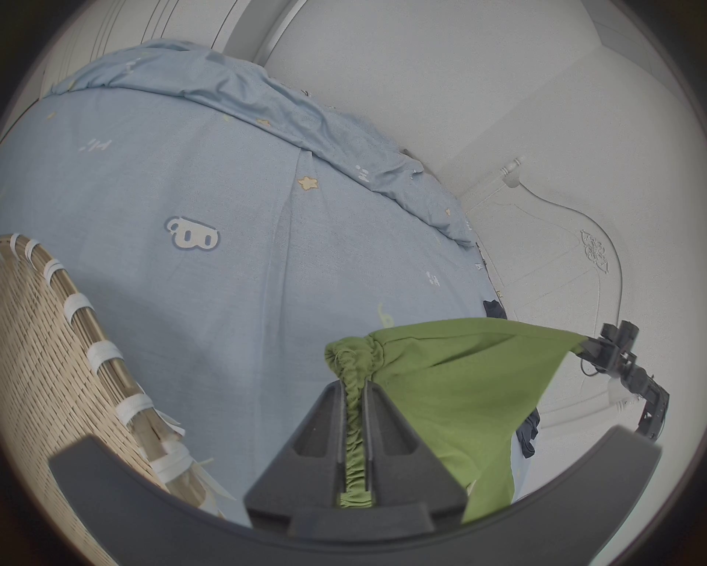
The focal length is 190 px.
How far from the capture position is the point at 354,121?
461 mm

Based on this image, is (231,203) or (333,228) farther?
(333,228)

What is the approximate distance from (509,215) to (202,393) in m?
1.335

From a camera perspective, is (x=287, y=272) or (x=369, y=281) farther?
(x=369, y=281)

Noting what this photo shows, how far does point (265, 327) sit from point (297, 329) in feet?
0.094

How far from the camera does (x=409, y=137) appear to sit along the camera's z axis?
118.0cm

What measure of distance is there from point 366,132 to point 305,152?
280 millimetres

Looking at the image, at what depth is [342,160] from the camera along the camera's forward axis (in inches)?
14.34

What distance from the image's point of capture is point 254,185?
0.677 ft

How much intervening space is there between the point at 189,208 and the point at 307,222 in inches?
5.33

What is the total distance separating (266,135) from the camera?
274mm

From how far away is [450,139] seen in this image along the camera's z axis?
1.181 meters

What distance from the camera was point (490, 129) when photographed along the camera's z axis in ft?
3.395

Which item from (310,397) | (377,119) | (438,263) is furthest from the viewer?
(377,119)

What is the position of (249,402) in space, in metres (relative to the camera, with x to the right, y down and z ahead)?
(-0.072, 0.084, 0.111)

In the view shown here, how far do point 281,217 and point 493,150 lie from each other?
5.370 feet

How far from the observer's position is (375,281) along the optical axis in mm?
260

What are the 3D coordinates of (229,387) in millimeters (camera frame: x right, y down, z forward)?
(-85, 72, 108)

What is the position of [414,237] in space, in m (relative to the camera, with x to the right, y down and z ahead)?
(0.146, -0.107, 0.430)

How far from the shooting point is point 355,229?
0.953ft

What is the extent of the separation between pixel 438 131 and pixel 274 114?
142.4cm

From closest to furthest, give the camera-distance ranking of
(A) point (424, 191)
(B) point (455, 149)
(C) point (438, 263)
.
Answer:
(C) point (438, 263), (A) point (424, 191), (B) point (455, 149)

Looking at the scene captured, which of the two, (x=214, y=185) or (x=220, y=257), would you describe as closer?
(x=220, y=257)
